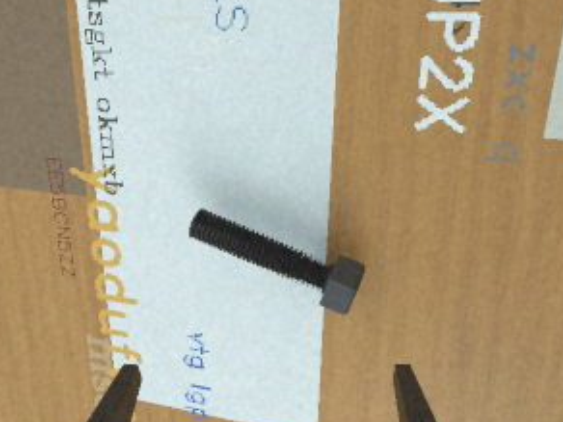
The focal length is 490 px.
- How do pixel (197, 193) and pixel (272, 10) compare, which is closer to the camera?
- Pixel (272, 10).
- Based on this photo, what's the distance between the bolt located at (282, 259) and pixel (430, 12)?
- 3.7 inches.
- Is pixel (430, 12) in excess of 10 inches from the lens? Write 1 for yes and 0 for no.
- 0
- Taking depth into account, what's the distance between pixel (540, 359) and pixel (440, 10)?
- 4.9 inches.
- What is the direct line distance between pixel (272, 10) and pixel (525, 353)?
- 5.8 inches.
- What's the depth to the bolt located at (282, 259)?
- 6.8 inches.
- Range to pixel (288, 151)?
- 6.8 inches.
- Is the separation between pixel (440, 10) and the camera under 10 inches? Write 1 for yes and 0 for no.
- 1
